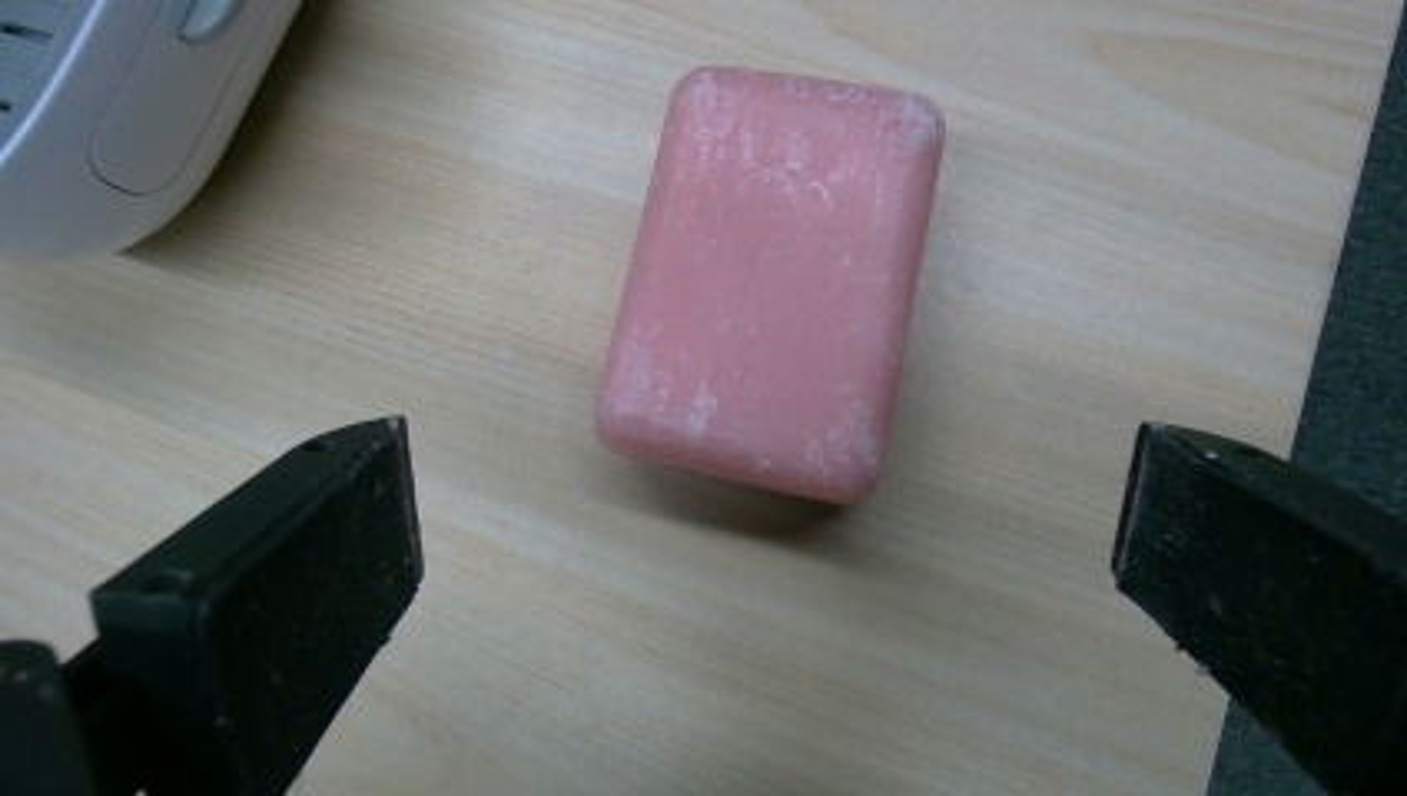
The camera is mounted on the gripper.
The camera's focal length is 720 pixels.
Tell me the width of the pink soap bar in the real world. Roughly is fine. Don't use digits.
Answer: five centimetres
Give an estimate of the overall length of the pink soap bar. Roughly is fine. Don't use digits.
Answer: eight centimetres
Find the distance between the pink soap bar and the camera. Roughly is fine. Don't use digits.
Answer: thirteen centimetres
